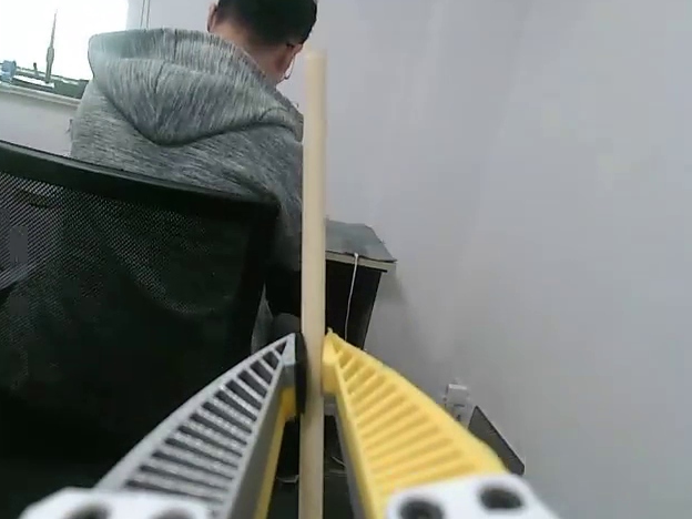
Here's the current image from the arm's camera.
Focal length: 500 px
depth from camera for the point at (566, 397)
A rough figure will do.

43 in

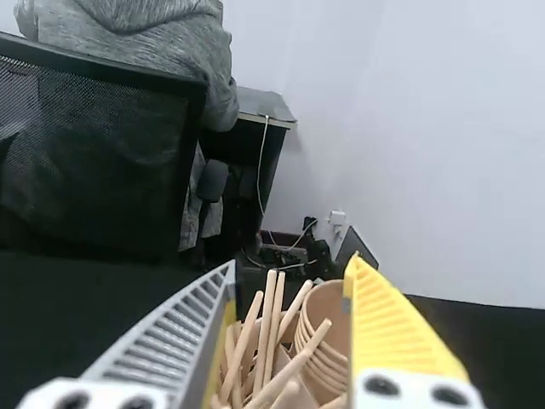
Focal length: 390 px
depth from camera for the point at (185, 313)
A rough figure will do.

4 in

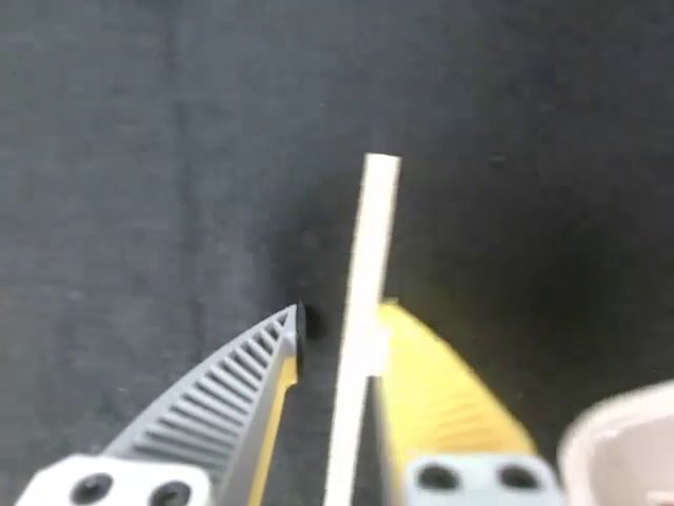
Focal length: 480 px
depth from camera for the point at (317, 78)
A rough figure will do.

5 in

